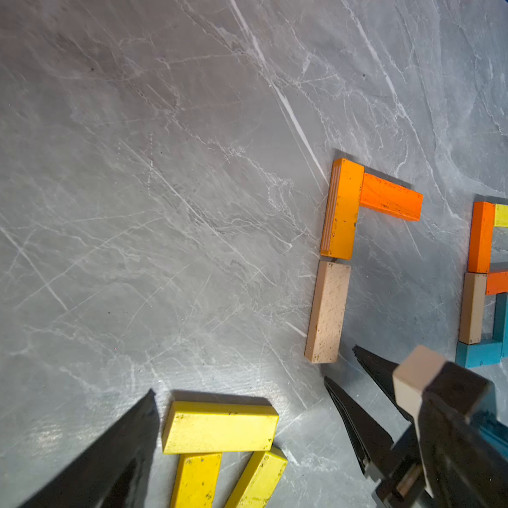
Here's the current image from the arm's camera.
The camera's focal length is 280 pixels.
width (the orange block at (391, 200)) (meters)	0.032
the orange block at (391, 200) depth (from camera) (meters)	0.295
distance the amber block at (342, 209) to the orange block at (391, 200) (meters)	0.064
